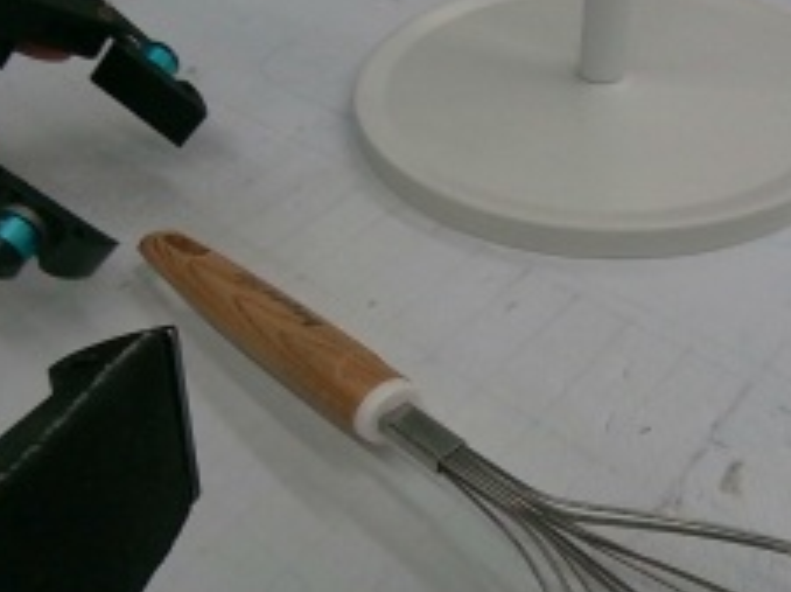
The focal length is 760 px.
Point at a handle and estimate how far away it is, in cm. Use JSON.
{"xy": [323, 366], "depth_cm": 19.4}
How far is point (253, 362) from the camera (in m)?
0.229
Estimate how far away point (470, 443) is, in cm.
20.4
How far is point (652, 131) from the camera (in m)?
0.285
